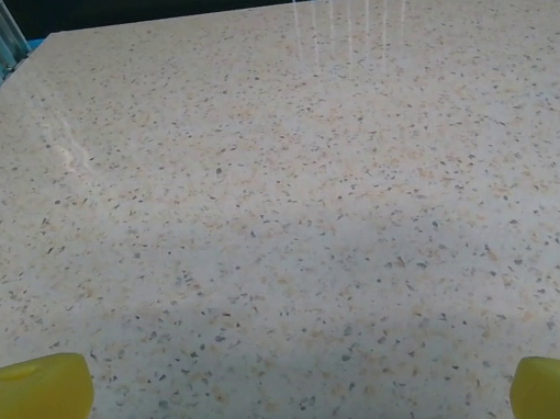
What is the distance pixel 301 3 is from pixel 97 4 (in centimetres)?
22.0

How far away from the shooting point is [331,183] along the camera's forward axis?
0.774 ft

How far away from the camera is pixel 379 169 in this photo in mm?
238

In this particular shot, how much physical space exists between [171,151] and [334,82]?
125 millimetres

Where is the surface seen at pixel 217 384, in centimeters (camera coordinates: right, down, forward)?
(-2.4, 6.9, 16.6)

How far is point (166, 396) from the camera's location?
166 millimetres

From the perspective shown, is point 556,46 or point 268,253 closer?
point 268,253

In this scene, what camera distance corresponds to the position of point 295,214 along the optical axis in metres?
0.224

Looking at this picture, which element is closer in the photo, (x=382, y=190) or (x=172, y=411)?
(x=172, y=411)

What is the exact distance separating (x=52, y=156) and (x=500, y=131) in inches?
11.38

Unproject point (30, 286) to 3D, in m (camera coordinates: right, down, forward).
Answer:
(-0.126, 0.039, 0.217)

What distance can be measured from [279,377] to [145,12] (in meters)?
0.433

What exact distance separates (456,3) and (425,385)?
1.120 feet

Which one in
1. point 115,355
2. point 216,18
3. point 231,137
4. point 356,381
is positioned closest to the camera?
point 356,381

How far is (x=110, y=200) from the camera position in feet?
0.835

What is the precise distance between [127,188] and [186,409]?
144 mm

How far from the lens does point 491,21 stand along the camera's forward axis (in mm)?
339

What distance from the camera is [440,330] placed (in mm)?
167

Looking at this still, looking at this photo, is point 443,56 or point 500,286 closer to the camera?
point 500,286

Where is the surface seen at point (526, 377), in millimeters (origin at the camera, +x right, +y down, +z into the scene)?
(51, 35, 85)

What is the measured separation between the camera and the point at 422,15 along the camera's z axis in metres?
0.363

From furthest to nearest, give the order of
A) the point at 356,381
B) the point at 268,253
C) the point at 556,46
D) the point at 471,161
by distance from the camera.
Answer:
the point at 556,46 > the point at 471,161 > the point at 268,253 > the point at 356,381

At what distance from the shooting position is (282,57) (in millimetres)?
347
